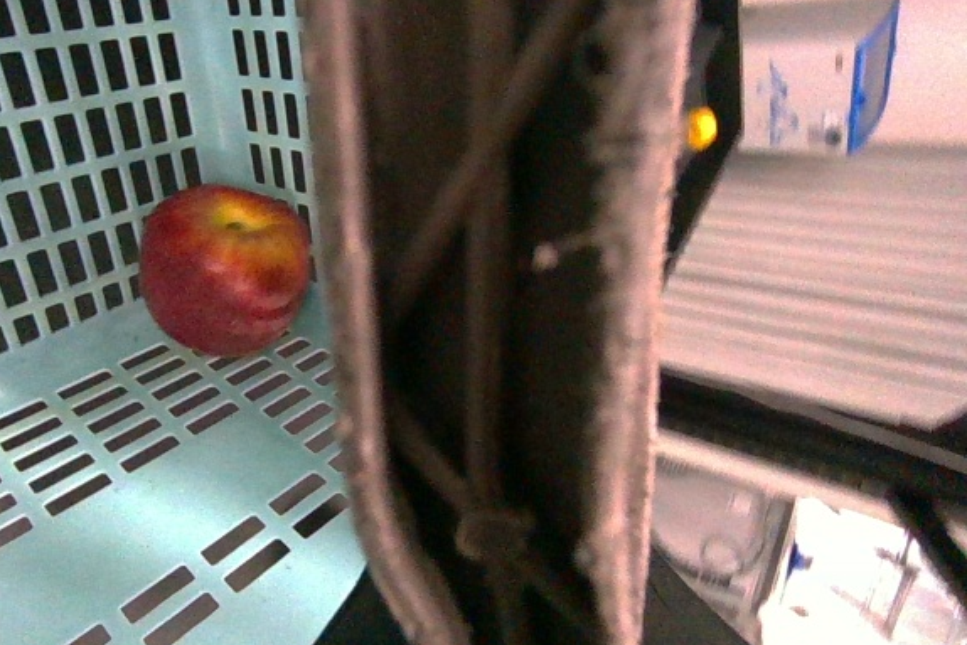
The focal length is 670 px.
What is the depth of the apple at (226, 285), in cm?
31.5
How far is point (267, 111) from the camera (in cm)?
31.8
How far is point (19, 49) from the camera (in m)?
0.266
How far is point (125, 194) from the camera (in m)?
0.314
